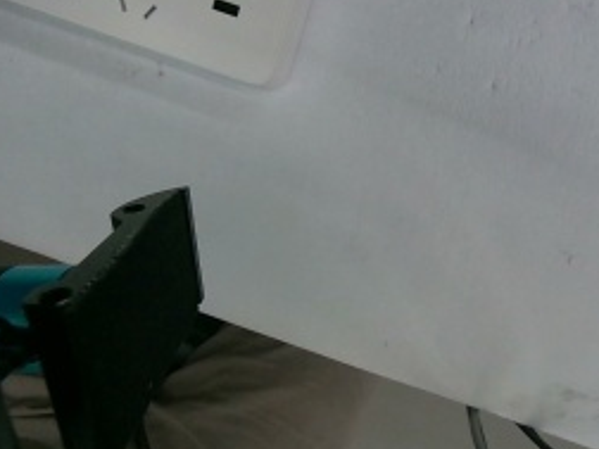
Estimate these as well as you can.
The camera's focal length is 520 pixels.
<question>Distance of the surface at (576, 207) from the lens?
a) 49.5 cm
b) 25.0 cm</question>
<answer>b</answer>
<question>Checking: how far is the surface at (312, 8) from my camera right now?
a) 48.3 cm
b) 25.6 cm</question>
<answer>b</answer>
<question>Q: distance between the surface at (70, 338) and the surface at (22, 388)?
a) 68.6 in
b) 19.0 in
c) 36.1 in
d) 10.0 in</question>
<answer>b</answer>
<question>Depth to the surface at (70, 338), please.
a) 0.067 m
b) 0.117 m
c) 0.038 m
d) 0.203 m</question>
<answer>a</answer>
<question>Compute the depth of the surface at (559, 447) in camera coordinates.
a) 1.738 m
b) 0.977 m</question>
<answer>b</answer>
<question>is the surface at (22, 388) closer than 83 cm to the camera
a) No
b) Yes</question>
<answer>b</answer>
